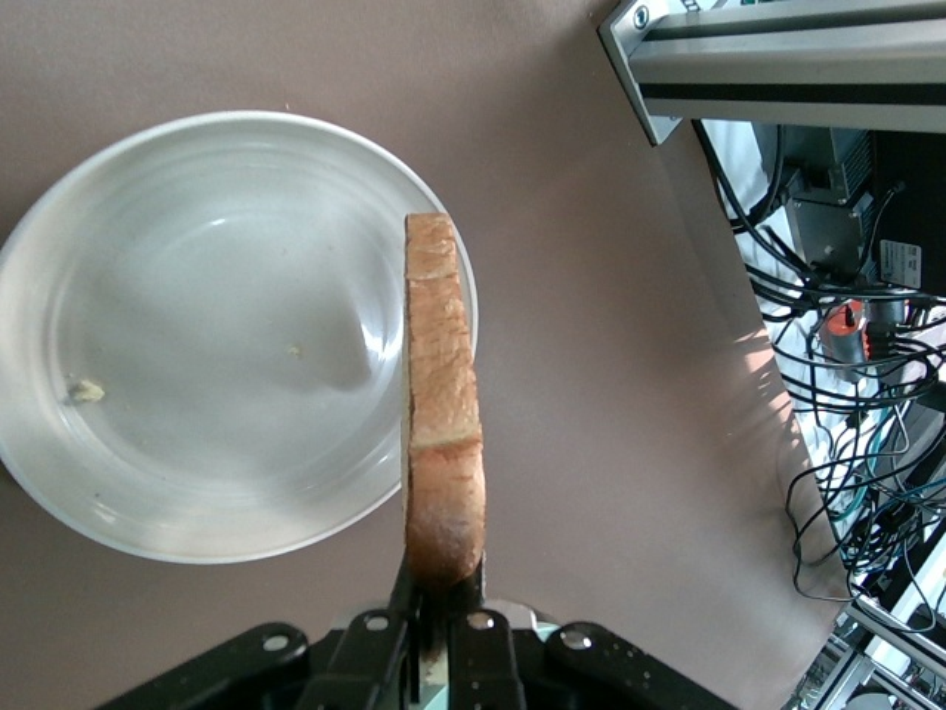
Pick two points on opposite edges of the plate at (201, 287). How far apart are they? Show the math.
Real span ≈ 19.4 cm
Edges: (170, 559), (240, 111)
Span in pixels = √((240 - 170)² + (559 - 111)²) = 453 px
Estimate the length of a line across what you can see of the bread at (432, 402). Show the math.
Real span ≈ 1.5 cm
Edges: (406, 403), (477, 401)
Span in pixels = √((477 - 406)² + (403 - 401)²) = 71 px
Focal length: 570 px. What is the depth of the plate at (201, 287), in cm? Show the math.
Distance from the camera = focal length · real span / span in pixels = 570 · 19.4 / 453 = 24.4 cm
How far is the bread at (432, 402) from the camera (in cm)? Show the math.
Distance from the camera = focal length · real span / span in pixels = 570 · 1.5 / 71 = 12.0 cm
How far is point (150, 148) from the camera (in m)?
0.20
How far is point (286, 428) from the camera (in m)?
0.28
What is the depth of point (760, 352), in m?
0.57
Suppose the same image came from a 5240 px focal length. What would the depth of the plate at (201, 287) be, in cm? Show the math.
Distance from the camera = focal length · real span / span in pixels = 5240 · 19.4 / 453 = 224.4 cm
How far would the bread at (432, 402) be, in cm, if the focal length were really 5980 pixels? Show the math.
Distance from the camera = focal length · real span / span in pixels = 5980 · 1.5 / 71 = 126.3 cm
